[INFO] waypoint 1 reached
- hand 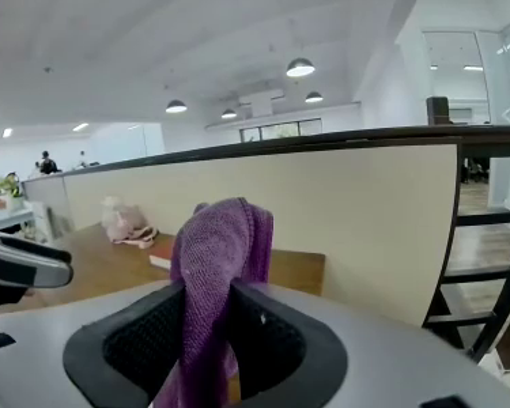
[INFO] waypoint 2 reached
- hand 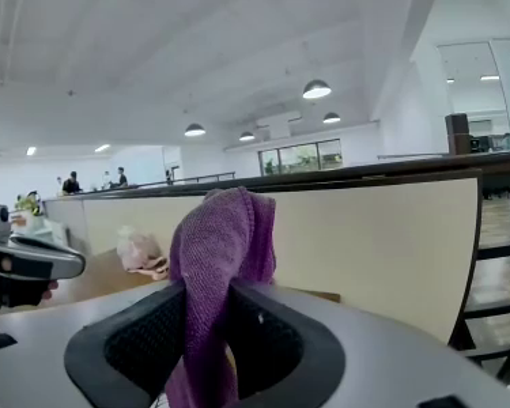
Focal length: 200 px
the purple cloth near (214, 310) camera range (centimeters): 9.6
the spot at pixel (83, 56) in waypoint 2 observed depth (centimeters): 225.7
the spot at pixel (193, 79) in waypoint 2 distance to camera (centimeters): 390.1
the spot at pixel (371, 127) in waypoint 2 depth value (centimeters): 513.7
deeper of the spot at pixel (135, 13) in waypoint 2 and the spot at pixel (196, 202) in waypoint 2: spot at pixel (135, 13) in waypoint 2
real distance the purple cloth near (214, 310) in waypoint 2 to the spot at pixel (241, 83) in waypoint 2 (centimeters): 515.7
